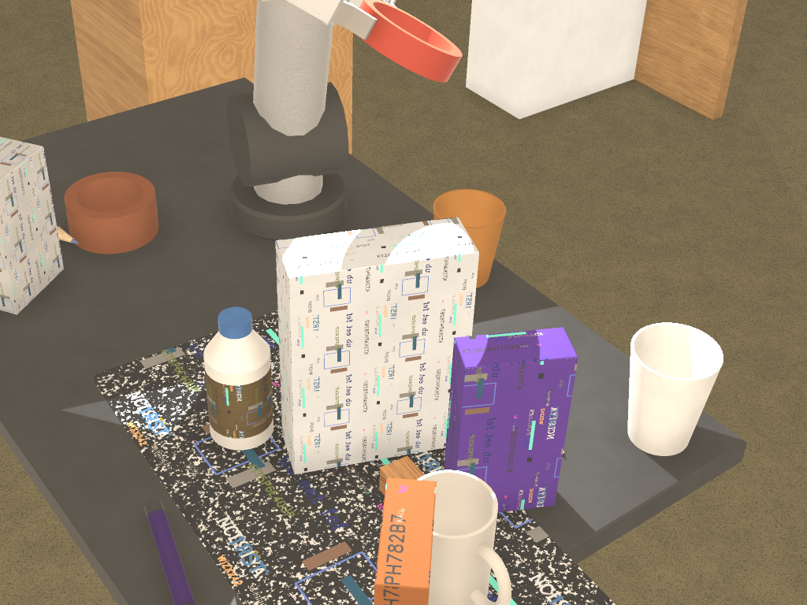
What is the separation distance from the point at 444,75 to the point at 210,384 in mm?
349

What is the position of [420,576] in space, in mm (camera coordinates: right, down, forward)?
(11, 178, 772)

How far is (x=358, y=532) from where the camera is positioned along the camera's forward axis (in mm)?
1030

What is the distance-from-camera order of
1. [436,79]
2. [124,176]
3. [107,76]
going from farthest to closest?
[107,76], [124,176], [436,79]

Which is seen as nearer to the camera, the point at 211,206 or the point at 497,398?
the point at 497,398

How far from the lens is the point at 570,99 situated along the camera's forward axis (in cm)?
302.3

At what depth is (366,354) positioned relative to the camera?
3.345ft

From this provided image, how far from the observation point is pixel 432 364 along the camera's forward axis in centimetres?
104.9

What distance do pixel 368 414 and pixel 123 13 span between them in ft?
4.531

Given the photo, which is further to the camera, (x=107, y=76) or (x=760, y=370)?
(x=107, y=76)

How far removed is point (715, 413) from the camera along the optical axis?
2.096 metres

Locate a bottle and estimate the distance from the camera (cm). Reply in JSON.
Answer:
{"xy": [239, 383], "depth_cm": 105.6}

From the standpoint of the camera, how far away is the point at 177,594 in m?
0.951

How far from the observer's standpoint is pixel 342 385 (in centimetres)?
103.3

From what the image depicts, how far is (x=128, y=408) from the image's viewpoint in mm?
1146

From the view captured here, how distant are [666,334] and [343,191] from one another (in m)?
0.466

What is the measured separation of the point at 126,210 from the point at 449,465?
0.525 meters

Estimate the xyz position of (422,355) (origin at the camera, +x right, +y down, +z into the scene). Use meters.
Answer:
(0.017, 0.047, 1.039)
